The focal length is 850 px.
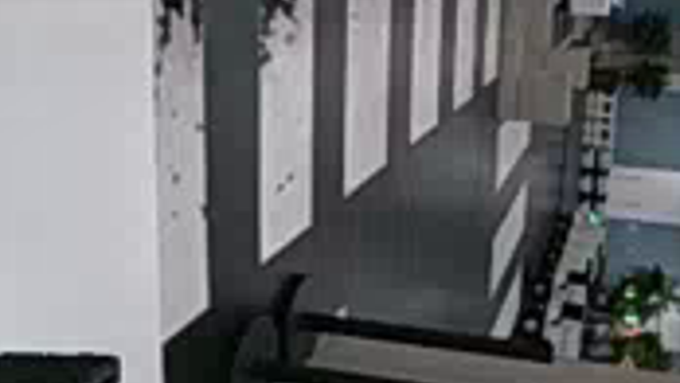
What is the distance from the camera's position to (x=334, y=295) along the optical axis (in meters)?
3.40

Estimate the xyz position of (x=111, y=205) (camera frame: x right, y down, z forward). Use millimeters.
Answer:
(-153, 8, 601)

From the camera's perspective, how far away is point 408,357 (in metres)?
3.22

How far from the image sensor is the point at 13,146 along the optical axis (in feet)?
1.65

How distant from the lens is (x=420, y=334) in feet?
9.40

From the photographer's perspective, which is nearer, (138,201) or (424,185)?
(138,201)

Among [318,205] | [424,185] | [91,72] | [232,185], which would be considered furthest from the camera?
[424,185]

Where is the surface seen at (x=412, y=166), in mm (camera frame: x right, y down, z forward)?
(377, -134, 4284)

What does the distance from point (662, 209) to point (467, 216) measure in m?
8.89

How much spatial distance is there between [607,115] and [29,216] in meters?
13.81

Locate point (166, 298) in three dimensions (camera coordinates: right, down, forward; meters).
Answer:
(-0.417, 0.259, 2.182)

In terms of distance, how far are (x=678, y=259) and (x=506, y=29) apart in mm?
8623

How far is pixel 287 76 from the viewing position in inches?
106.21

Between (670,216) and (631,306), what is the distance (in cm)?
358.1

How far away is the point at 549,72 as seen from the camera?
6860mm

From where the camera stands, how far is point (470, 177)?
573.9 cm

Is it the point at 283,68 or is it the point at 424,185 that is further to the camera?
the point at 424,185

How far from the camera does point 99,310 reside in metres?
0.60

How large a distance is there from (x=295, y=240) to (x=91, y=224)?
2.36 m

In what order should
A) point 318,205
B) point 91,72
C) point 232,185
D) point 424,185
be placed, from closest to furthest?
1. point 91,72
2. point 232,185
3. point 318,205
4. point 424,185

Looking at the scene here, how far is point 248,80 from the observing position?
2.45m

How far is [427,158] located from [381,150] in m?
0.89
